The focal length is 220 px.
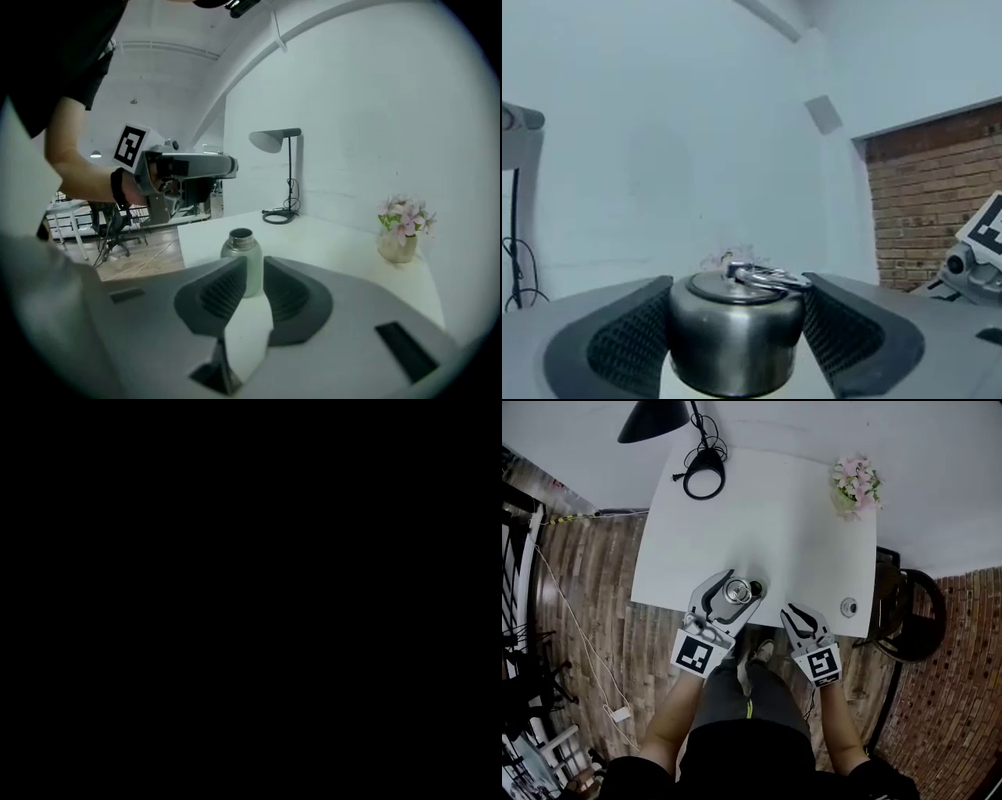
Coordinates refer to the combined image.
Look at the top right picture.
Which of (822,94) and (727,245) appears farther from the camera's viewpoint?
(822,94)

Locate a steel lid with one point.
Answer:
(720, 288)

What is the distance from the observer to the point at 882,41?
966 millimetres

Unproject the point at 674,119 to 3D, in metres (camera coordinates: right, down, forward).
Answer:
(-0.241, -0.249, 0.615)

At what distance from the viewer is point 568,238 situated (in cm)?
40.6

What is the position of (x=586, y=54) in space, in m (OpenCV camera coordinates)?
(-0.461, -0.398, 0.424)

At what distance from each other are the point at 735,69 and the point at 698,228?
2.198ft

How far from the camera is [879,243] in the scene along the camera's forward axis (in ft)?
4.000

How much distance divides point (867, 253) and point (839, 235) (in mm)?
219

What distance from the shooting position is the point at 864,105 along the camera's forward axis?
1.095 meters

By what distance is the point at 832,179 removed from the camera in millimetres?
1207

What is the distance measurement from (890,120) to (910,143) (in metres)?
0.203

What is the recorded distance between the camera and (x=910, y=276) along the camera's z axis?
1.076 metres

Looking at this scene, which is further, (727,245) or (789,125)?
(789,125)

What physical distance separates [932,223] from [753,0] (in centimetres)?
154.5

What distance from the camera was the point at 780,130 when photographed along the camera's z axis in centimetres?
98.4

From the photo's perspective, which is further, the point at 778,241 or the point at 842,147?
the point at 842,147

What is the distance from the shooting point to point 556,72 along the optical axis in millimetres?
374
